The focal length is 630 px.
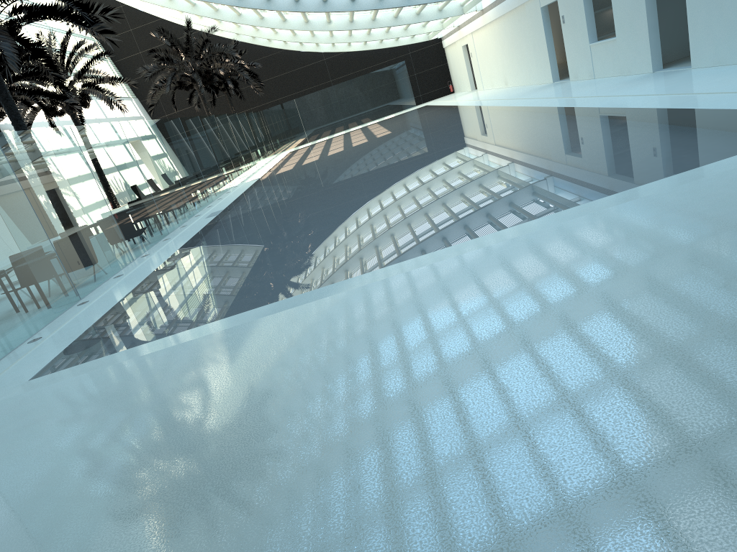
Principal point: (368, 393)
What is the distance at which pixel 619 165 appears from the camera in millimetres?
7048

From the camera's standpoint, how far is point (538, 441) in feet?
8.69

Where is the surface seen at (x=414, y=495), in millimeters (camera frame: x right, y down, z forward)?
(191, 424, 2579)

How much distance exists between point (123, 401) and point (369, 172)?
1100 cm

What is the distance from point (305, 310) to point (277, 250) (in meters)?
3.74

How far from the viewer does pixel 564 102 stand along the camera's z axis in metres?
14.7

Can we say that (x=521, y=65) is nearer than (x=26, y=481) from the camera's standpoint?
No

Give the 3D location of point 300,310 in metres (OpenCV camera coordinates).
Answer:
(-0.61, -0.73, 5.60)

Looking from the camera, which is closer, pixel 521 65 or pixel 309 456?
pixel 309 456

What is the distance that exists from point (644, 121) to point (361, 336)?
705 centimetres

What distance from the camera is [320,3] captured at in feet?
70.3

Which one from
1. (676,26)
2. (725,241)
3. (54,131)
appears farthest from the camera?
(676,26)

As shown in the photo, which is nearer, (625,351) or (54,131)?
(625,351)

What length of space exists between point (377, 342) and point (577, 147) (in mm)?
6262

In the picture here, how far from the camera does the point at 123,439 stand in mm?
4145

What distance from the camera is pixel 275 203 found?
14590 millimetres

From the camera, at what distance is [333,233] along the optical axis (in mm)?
8765

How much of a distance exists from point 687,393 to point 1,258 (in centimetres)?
877

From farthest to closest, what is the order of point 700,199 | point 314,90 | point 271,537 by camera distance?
1. point 314,90
2. point 700,199
3. point 271,537

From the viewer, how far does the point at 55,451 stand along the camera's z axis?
4.35 m

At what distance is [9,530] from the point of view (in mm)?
3461

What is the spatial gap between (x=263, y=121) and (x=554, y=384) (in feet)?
130

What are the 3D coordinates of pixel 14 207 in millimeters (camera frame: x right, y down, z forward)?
(-5149, -2700, 9134)
